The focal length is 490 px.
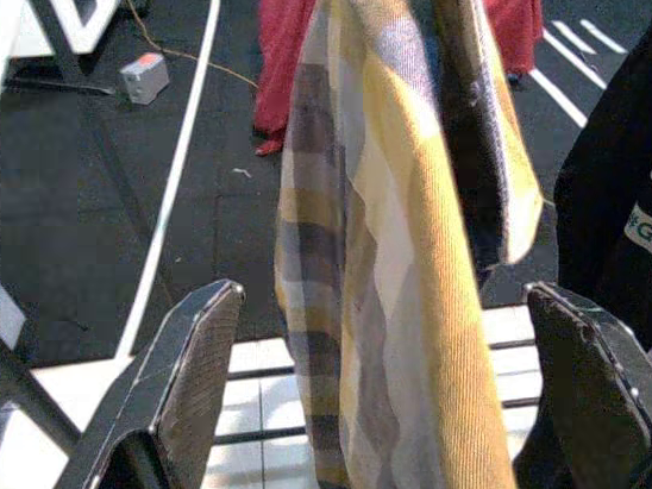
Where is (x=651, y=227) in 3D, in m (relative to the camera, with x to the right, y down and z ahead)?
(0.252, -0.013, 0.360)

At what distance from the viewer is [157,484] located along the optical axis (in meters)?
0.072

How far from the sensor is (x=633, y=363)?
0.249 ft

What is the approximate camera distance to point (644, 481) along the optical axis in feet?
0.219

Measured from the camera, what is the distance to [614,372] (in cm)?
7.5

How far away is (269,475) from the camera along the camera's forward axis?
0.865 metres

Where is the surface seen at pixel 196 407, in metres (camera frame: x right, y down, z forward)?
(-0.022, 0.028, 0.083)

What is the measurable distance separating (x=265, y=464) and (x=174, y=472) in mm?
887

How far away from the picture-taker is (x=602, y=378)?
0.254 ft

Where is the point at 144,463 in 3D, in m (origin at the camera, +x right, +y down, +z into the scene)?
(-0.026, 0.031, 0.070)

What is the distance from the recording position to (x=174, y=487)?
7.3cm

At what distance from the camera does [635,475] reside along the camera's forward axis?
2.67 inches

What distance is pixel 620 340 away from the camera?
0.265ft
